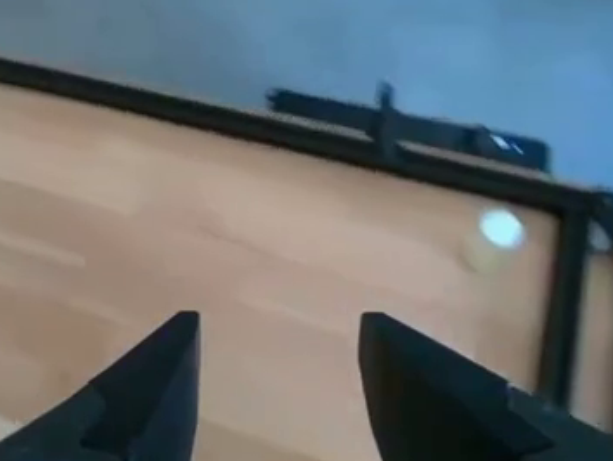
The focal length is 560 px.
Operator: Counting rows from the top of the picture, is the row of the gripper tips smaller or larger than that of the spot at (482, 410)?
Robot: Smaller.
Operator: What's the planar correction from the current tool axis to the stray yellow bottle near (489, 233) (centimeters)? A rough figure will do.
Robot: Right by 19 cm, down by 10 cm.
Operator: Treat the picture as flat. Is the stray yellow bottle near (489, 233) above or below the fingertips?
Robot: Above.
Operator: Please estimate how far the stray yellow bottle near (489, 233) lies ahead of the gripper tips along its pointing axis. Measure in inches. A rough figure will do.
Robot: 13 in.
